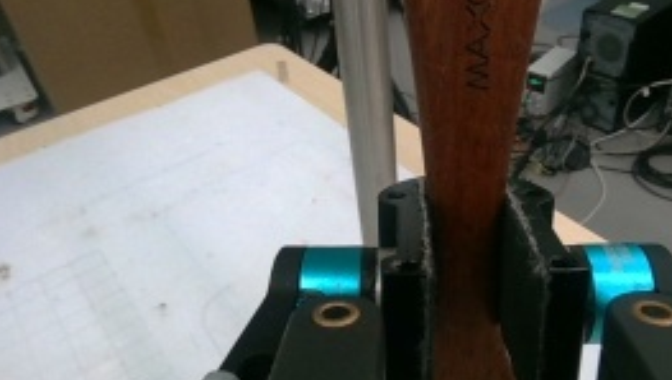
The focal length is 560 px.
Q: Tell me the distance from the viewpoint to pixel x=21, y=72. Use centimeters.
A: Roughly 214.3 cm.
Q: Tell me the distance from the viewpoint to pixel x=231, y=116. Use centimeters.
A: Roughly 65.5 cm.
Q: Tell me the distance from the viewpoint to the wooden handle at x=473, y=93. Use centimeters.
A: Roughly 8.1 cm.
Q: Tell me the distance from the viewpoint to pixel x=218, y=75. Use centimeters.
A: Roughly 75.7 cm.
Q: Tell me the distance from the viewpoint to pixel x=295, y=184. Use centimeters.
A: Roughly 53.7 cm.
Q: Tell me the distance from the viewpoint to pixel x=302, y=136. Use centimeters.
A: Roughly 60.2 cm.
